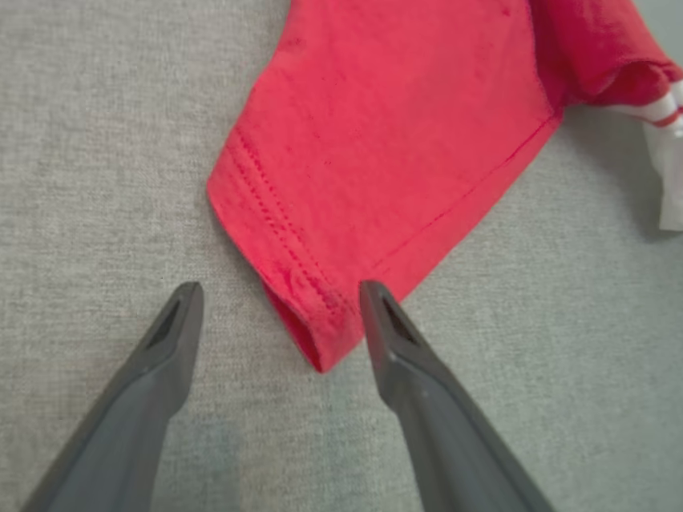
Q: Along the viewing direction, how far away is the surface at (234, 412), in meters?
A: 0.110 m
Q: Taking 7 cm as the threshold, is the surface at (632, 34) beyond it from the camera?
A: Yes
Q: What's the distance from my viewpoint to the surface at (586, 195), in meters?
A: 0.200 m
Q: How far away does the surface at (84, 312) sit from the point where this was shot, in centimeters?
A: 9.9 cm
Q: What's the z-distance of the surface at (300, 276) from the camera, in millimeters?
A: 116 mm
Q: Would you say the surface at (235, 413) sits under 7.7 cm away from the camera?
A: No
